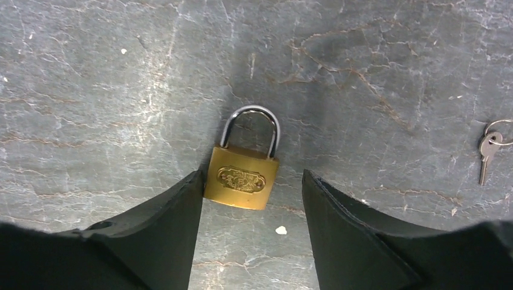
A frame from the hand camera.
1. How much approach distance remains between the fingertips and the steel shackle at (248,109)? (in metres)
0.024 m
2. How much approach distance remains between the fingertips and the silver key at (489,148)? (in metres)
0.014 m
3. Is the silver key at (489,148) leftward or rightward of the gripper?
right
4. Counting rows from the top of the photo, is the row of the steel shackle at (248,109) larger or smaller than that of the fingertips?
smaller
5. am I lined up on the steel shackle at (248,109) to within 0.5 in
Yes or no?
no
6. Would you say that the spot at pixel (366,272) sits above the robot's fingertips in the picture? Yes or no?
no
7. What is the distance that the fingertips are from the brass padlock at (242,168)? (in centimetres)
1.2 cm
